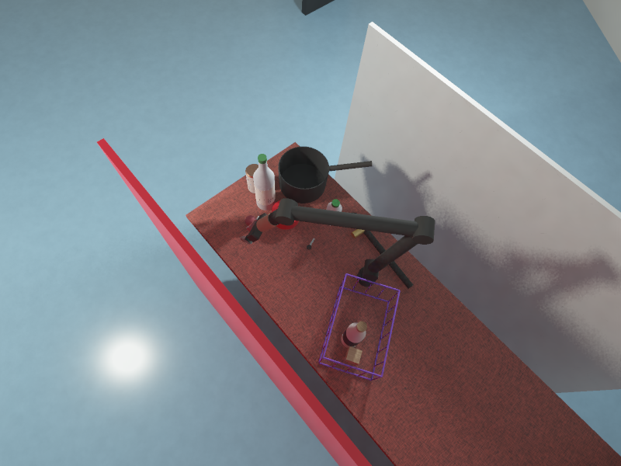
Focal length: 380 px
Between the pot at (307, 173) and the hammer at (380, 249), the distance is 0.4 m.
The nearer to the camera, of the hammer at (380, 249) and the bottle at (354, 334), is the bottle.
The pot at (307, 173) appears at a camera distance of 1.6 m.
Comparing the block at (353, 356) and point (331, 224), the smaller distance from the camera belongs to point (331, 224).
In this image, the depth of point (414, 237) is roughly 1.0 m.
